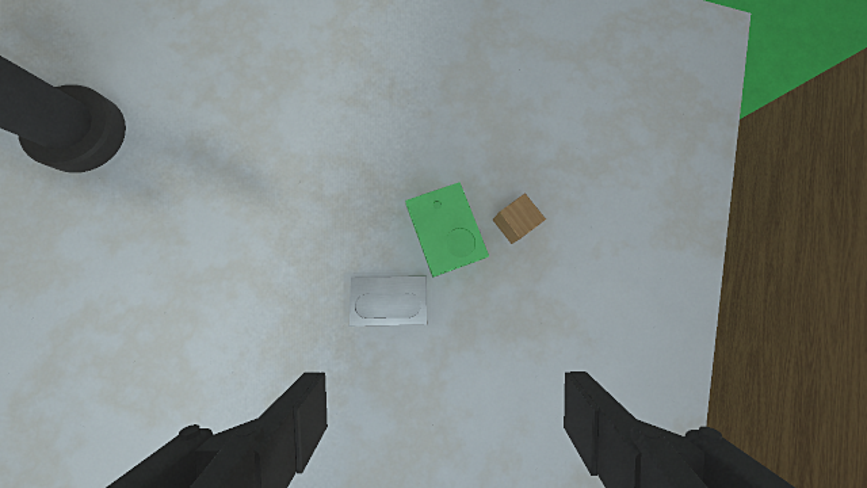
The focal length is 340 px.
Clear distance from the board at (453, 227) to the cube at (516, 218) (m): 0.021
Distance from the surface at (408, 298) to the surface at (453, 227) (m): 0.086
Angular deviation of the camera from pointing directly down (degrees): 10
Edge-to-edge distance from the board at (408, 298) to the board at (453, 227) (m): 0.006
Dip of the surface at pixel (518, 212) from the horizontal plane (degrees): 0
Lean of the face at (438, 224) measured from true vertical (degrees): 90
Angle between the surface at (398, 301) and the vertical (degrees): 90
